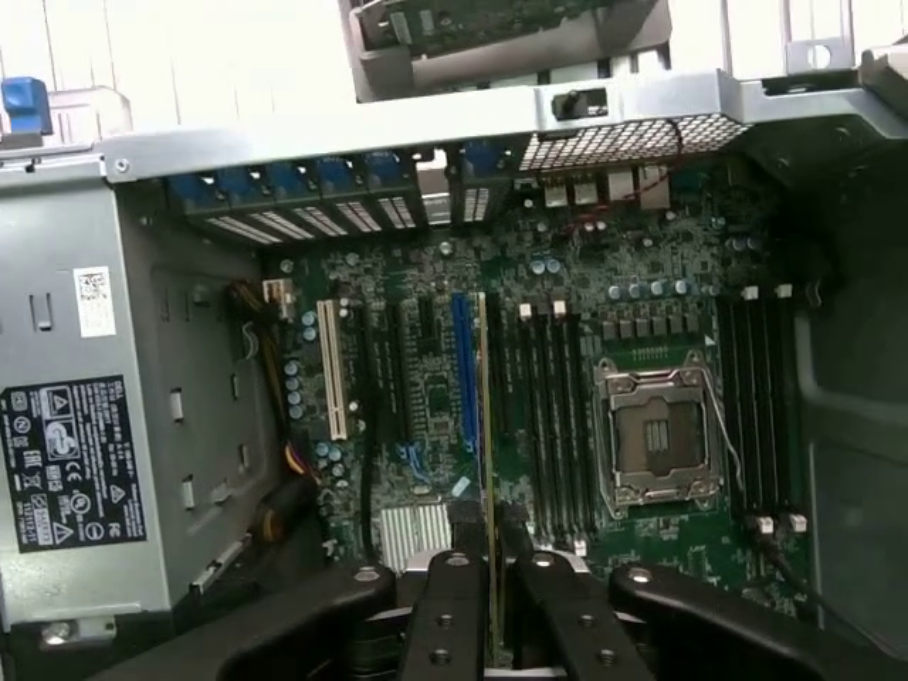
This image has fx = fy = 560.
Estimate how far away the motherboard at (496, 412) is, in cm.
35.3
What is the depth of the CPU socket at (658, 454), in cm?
35.8
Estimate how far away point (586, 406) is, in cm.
35.2
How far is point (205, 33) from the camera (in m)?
0.360
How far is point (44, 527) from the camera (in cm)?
21.2
